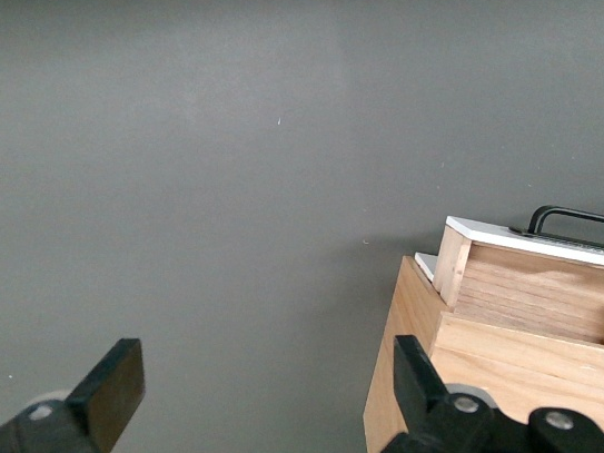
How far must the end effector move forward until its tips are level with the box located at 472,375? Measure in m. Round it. around 0.23 meters
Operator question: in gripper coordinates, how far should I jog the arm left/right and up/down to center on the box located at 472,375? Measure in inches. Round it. right: 7 inches, down: 5 inches
